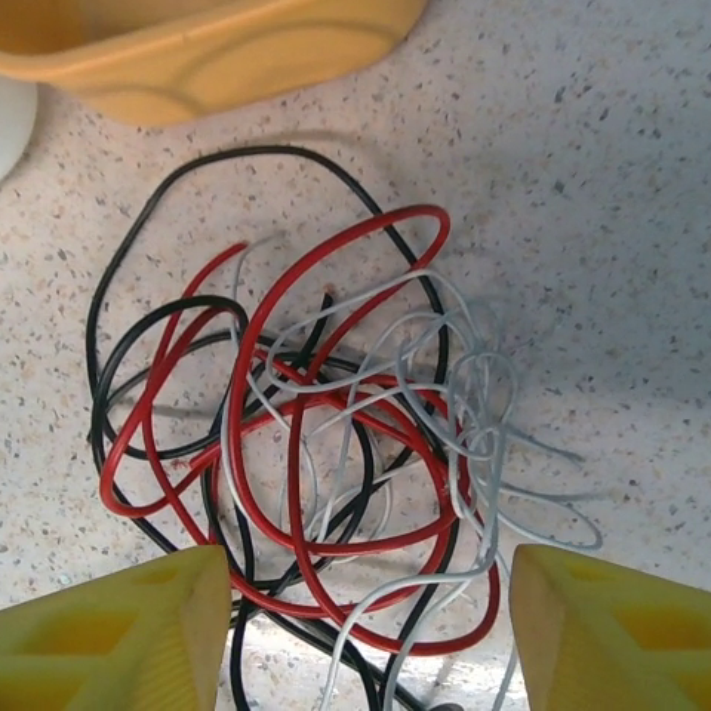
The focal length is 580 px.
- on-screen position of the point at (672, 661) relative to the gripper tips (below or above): below
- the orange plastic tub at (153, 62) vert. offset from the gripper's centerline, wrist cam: 7.6 centimeters up
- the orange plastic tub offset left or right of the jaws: 6.0 centimeters to the left
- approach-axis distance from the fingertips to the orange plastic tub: 11.4 centimeters
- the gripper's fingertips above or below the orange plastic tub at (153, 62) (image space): below
